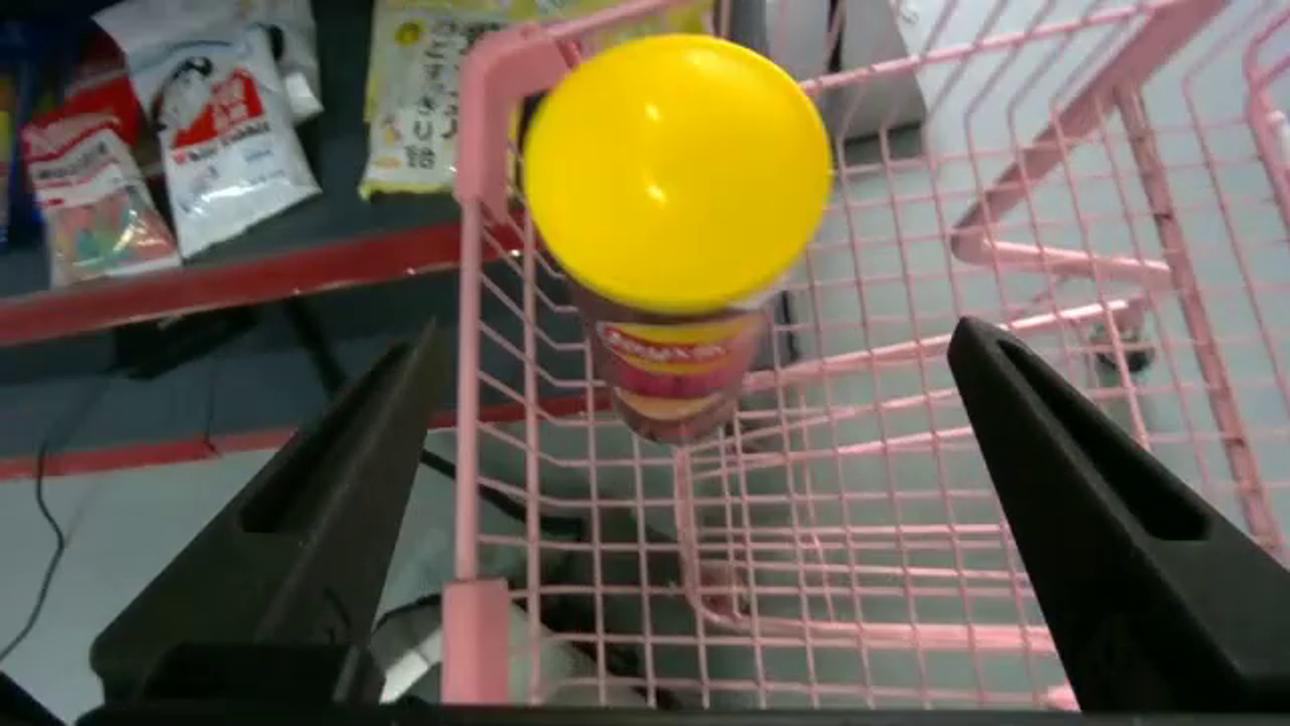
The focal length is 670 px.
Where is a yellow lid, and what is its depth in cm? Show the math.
Pixel: (678, 140)
Edges: (546, 239), (813, 106)
Size in the image = √((813 − 546)² + (239 − 106)²) = 298 px
Physical size ≈ 6.7 cm
Distance from the camera = focal length × physical size / size in the image = 670 × 6.7 / 298 = 15.1 cm
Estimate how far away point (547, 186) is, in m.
0.147
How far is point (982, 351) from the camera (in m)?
0.114
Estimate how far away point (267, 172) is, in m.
0.545
